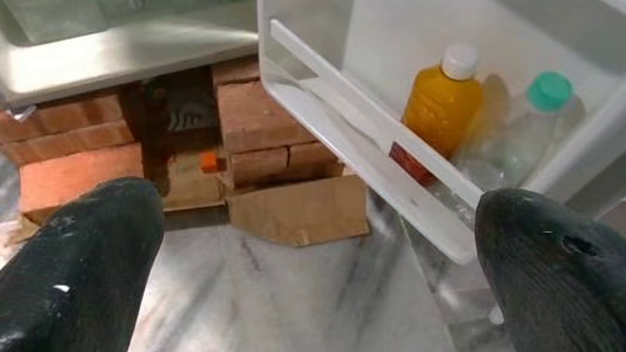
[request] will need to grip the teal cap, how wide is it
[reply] 29 mm
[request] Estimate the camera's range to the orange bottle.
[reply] 443 mm
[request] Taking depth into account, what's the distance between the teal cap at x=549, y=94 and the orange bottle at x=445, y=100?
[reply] 89 mm
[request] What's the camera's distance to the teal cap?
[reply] 373 mm
